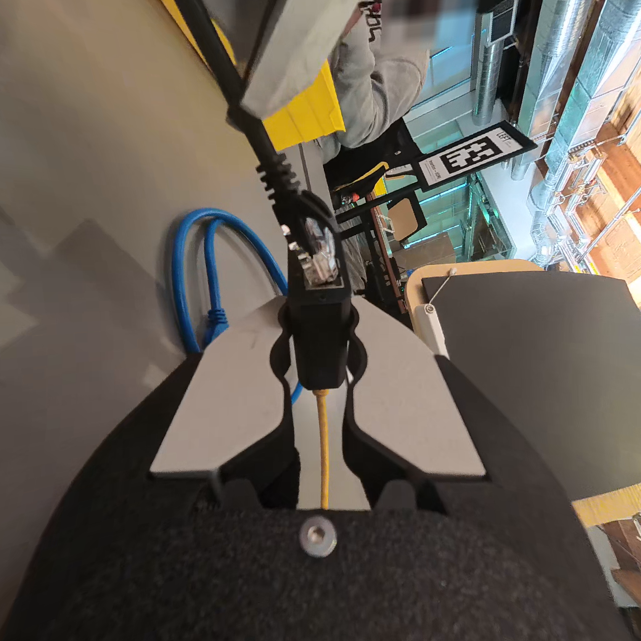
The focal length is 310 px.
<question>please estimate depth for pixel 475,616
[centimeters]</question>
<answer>Approximately 4.1 centimeters</answer>
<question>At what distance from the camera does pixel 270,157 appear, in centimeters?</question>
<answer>Approximately 8.7 centimeters</answer>
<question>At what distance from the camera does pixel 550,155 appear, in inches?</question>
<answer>Approximately 155.0 inches</answer>
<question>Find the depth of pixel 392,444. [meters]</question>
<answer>Approximately 0.067 meters</answer>
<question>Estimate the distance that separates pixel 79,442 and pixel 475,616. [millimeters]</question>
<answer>Approximately 128 millimeters</answer>
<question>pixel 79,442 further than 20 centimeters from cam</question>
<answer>No</answer>
